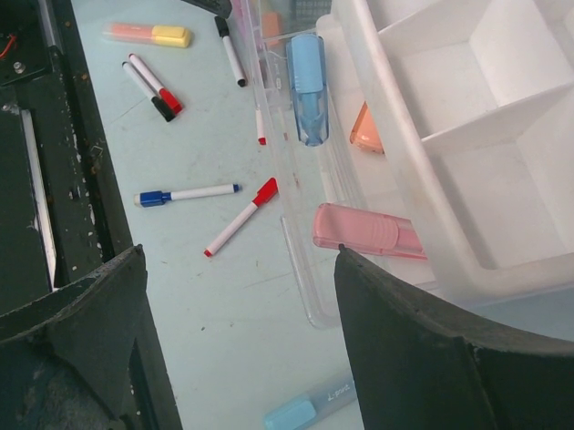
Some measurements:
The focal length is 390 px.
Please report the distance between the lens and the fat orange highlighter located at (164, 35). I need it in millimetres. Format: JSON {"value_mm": 477}
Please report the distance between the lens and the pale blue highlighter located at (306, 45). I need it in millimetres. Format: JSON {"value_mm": 277}
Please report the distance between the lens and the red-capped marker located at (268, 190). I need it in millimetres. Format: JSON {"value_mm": 402}
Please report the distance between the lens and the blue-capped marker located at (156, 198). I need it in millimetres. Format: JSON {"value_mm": 413}
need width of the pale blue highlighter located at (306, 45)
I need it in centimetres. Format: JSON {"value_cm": 2.3}
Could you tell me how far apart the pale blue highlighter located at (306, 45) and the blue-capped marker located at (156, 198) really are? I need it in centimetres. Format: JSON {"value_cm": 21.9}
